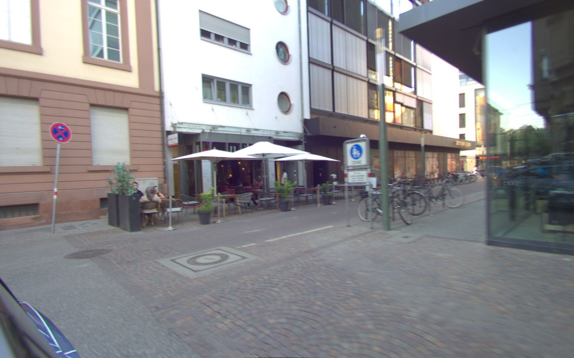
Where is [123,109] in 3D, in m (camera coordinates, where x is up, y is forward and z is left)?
(2.59, 11.56, 6.17)

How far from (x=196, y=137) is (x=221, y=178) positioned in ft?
16.5

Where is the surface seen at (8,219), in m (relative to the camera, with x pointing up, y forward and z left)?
(-1.26, 9.24, 8.48)

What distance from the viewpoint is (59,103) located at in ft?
33.1

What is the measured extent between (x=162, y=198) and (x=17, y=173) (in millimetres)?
4335

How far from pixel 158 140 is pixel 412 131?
25.2 m

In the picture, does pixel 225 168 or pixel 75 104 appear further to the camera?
pixel 225 168

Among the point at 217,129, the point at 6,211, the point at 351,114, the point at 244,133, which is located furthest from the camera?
the point at 351,114

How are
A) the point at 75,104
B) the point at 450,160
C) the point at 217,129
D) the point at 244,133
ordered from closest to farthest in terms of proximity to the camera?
the point at 75,104
the point at 217,129
the point at 244,133
the point at 450,160

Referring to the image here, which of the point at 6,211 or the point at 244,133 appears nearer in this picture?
the point at 6,211

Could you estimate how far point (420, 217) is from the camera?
8886mm

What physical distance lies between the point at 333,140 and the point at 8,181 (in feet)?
54.7

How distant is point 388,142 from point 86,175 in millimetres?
10116

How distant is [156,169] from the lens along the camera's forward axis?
1227 cm

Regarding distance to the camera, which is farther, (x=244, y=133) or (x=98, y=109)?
(x=244, y=133)

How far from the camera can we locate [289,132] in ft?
57.6

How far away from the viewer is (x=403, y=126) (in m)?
27.8

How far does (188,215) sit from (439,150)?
3143 centimetres

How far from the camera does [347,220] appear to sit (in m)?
9.10

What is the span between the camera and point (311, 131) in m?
18.0

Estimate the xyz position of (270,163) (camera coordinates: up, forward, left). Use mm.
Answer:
(792, 16588, 676)

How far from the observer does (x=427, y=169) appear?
31405 mm

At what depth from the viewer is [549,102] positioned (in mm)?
4490
